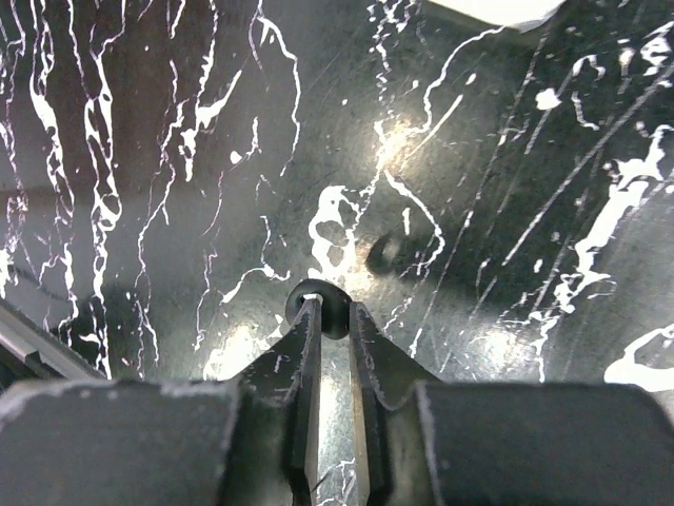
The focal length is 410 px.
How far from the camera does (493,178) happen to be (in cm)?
14.9

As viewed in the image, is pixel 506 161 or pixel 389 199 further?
pixel 389 199

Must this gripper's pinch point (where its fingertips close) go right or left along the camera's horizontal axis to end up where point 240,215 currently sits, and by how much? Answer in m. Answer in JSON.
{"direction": "left", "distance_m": 0.049}

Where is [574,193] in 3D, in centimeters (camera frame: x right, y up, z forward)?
(7.9, 2.2, 13.9)

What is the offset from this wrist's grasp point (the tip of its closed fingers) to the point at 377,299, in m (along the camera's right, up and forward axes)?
(0.018, 0.001, 0.035)

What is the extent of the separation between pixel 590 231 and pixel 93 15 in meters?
0.26

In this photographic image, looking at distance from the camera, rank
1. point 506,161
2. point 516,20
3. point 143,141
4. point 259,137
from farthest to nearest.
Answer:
point 143,141
point 259,137
point 506,161
point 516,20

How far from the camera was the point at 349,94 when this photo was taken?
167 millimetres

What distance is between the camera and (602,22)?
124 mm

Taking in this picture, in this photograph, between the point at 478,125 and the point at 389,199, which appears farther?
the point at 389,199

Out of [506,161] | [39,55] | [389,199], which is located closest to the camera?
[506,161]

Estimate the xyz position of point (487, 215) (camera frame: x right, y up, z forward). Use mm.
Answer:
(54, 16, 154)

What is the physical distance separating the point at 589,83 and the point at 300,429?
0.438ft

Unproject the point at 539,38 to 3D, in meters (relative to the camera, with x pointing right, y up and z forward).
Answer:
(0.064, 0.071, 0.133)

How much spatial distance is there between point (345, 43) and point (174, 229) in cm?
13.8

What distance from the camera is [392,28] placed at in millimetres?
153

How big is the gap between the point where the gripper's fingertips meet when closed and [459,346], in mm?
58

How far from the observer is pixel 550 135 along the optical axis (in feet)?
0.45

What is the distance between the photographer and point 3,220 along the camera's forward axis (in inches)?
12.58

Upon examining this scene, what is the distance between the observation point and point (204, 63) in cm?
19.5

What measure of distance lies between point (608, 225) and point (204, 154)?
0.18 m

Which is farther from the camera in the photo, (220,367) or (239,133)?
(220,367)

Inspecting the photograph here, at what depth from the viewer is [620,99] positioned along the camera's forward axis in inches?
4.99

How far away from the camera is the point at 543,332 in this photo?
0.15m

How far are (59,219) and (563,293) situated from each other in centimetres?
31.1

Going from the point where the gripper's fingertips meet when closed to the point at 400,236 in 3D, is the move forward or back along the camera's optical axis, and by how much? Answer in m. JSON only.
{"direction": "forward", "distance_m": 0.022}

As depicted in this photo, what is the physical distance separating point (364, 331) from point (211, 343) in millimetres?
158
